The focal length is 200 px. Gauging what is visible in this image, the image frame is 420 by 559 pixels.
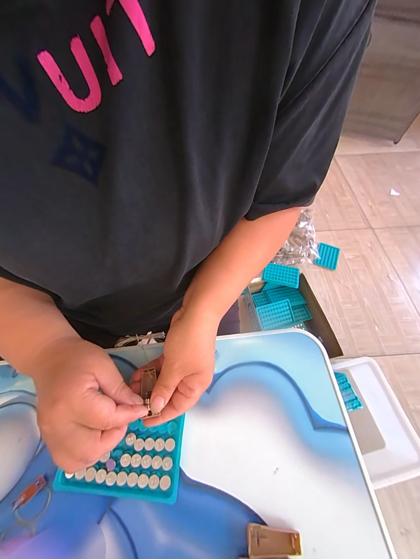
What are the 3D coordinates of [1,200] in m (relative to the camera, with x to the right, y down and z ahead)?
(-0.160, -0.061, 0.155)

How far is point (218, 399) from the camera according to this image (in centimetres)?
25.1

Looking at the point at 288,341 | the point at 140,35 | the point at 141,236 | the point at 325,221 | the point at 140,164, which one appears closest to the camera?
the point at 140,35

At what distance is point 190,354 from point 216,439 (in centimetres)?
11.5

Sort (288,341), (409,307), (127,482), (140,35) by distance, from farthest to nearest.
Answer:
(409,307) > (288,341) > (127,482) > (140,35)

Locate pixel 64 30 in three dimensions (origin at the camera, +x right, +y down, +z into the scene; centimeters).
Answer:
(-8.3, -14.2, 11.5)

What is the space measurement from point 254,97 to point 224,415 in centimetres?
30.7

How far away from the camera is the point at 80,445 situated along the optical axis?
0.551ft

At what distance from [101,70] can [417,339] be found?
1.171m

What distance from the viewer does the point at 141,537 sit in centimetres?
20.1

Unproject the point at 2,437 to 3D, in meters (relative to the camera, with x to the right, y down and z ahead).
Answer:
(-0.244, 0.186, 0.238)

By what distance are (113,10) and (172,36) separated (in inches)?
1.20

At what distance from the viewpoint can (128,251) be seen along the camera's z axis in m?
0.192

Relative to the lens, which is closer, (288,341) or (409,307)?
(288,341)

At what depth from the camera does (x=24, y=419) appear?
246 millimetres

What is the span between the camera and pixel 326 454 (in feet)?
0.738

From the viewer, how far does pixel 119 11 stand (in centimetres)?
10.5

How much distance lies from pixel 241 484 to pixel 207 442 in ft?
0.170

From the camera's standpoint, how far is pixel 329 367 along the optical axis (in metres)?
0.265

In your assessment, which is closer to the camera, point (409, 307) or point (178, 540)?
point (178, 540)

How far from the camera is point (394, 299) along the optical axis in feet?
2.806

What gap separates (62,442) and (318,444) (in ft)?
0.846

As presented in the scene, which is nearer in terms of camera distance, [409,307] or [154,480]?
[154,480]
